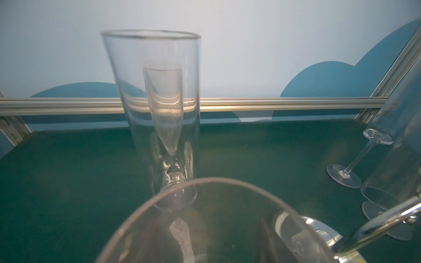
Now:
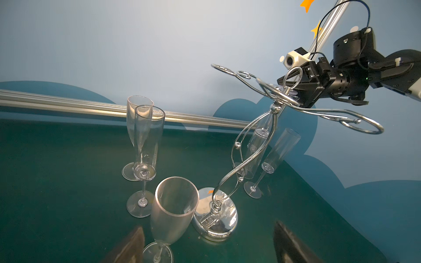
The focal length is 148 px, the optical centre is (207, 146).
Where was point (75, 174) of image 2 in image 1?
[99, 191]
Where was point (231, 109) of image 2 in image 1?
[309, 83]
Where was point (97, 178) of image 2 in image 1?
[123, 197]
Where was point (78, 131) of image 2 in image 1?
[114, 135]
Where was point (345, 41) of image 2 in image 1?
moved
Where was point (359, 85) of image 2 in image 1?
moved
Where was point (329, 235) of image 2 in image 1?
out of view
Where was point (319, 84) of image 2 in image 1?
moved
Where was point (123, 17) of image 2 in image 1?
out of view
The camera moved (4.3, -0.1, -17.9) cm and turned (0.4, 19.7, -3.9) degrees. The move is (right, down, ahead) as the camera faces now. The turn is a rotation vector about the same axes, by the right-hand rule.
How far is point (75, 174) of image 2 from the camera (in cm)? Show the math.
In image 1: (99, 191)
Lens distortion: small
With the camera's turn undone = (99, 191) rotated by (-0.4, -19.7, 3.9) degrees = (-16, 199)
Disparity in x = -16 - 75 = -91 px
Pixels from centre = -16 - 207 = -223 px
Depth = (focal length * move right - pixels from centre * move ahead) / disparity = (148 * 4.3 - (-223) * (-17.9)) / (-91) = (636.4 - 3991.7) / (-91) = -3355.3 / (-91) = 36.9 cm
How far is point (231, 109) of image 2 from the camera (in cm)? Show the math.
In image 1: (309, 83)
Lens distortion: small
With the camera's turn undone = (309, 83) rotated by (-0.4, -19.7, 3.9) degrees = (249, 98)
Disparity in x = 249 - 231 = 18 px
Pixels from centre = 249 - 207 = 42 px
Depth = (focal length * move right - pixels from centre * move ahead) / disparity = (148 * 4.3 - 42 * (-17.9)) / 18 = (636.4 - (-751.8)) / 18 = 1388.2 / 18 = 77.1 cm
